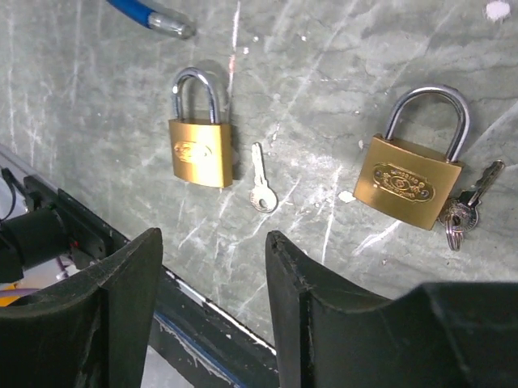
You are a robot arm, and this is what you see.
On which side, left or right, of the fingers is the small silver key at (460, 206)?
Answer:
Right
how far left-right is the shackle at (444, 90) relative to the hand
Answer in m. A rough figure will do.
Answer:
Right 0.09m
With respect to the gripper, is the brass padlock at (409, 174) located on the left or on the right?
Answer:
Right
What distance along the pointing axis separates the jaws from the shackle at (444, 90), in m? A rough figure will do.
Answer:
Approximately 0.03m
